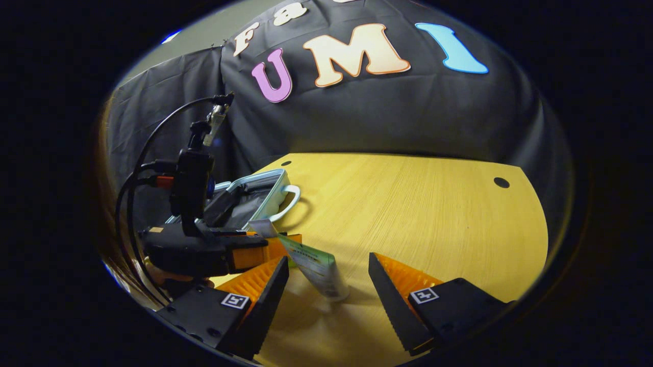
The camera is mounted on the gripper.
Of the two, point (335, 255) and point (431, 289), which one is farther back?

point (335, 255)

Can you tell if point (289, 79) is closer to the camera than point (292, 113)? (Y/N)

Y

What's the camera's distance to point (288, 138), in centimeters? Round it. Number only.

79

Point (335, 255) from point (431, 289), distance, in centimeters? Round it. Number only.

23

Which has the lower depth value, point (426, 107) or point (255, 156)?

point (426, 107)

